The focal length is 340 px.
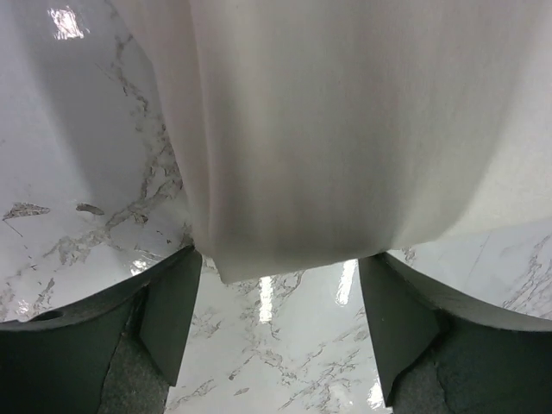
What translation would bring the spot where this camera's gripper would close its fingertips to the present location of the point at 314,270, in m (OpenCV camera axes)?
(0.020, 0.015, 0.035)

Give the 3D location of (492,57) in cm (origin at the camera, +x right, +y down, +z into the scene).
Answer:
(8.5, -6.1, 13.5)

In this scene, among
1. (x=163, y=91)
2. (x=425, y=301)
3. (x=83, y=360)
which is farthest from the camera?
(x=163, y=91)

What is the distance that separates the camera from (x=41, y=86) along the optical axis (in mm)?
99

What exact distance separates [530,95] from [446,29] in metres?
0.057

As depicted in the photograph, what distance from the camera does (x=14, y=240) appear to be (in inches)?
4.85

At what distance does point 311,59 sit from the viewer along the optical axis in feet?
0.378

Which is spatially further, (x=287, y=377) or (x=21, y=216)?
(x=287, y=377)

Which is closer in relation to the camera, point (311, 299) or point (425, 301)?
point (425, 301)

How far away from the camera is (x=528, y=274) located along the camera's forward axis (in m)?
0.268

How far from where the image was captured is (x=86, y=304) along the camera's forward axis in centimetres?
8.2

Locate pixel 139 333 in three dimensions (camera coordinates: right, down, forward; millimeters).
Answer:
(-36, 32, 86)

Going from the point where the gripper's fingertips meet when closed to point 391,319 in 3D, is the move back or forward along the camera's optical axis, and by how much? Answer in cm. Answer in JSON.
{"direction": "back", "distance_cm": 4.5}

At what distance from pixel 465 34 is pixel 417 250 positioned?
0.120 m

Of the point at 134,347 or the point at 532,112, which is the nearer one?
the point at 134,347

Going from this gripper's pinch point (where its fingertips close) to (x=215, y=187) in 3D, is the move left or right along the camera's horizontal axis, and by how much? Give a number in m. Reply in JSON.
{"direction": "left", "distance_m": 0.023}

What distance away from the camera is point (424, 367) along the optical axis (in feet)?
0.264

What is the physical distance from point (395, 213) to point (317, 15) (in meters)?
0.092

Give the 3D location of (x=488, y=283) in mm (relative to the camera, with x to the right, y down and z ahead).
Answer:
(158, 57, 255)

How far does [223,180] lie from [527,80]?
13.6 cm

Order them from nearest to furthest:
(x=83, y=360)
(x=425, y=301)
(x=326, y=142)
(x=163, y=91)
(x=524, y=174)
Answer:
(x=83, y=360) → (x=425, y=301) → (x=163, y=91) → (x=326, y=142) → (x=524, y=174)

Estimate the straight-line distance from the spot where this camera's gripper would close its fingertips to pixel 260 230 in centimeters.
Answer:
1.4

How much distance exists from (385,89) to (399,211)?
5.9cm

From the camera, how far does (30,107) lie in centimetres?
10.1

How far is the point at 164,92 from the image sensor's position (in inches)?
4.33

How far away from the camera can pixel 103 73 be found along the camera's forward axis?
0.102m
